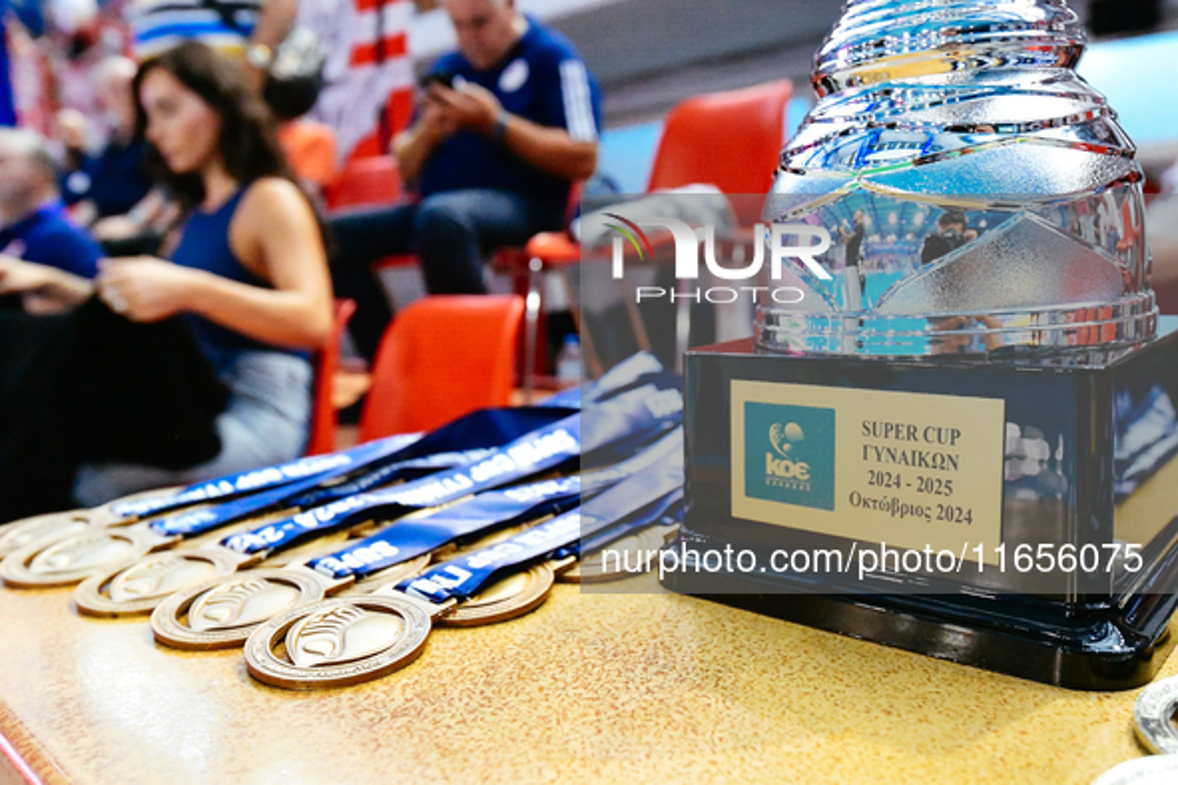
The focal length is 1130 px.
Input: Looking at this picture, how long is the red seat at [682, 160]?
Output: 0.86 m
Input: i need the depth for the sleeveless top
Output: 2.09 m
